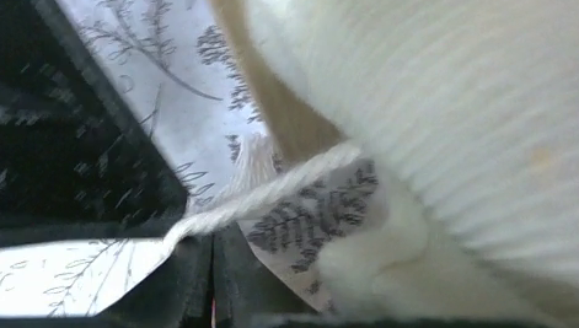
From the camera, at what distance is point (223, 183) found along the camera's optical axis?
16.9cm

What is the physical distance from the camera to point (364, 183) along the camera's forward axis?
0.16 m

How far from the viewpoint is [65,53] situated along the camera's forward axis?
0.09 m

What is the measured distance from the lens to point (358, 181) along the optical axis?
164mm

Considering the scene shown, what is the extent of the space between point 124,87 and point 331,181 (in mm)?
79

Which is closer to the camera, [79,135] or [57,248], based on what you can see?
[79,135]

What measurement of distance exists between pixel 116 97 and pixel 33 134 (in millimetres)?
17

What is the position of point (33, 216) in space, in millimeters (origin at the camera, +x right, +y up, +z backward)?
(-48, -10, -94)

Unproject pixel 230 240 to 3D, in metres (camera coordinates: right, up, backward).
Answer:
(-0.013, -0.017, -0.117)

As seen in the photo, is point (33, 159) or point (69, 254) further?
point (69, 254)

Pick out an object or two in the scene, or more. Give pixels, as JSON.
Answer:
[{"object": "white cord", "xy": [268, 188]}]

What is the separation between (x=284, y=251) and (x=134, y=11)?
10.3cm

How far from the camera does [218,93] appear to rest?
177 mm

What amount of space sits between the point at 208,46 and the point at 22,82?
9.9 cm

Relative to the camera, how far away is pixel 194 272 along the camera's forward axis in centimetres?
9.6

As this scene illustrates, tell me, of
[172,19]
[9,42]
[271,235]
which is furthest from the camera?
[172,19]

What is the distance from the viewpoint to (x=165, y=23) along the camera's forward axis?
0.610 ft

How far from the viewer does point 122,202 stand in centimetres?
10.6
